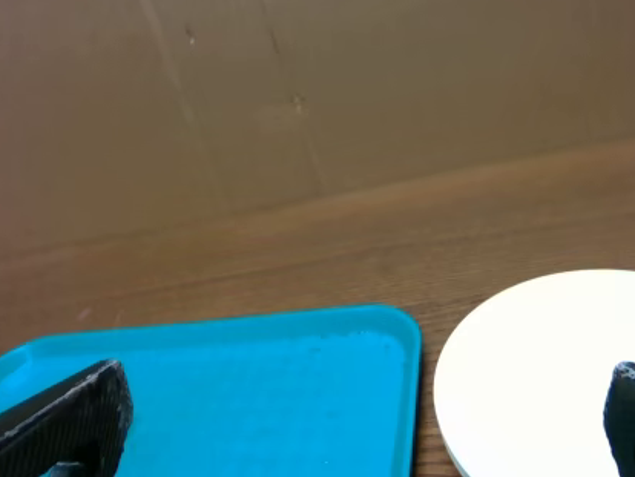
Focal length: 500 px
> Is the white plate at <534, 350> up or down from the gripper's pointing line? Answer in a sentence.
In the gripper frame, the vertical direction toward the white plate at <534, 350> is down.
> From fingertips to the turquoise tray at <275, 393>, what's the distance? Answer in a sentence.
The turquoise tray at <275, 393> lies roughly 28.2cm from the fingertips.
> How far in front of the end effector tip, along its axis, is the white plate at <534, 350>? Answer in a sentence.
Along where the gripper points, the separation between its tips and the white plate at <534, 350> is 18.1cm.
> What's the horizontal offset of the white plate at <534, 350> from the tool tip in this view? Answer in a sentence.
Measured left/right from the fingertips, the white plate at <534, 350> sits 10.8cm right.
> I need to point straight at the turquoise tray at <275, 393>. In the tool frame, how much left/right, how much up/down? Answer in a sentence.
To center the turquoise tray at <275, 393> on the tool axis, the gripper moves 6.5cm left and 19.6cm down.
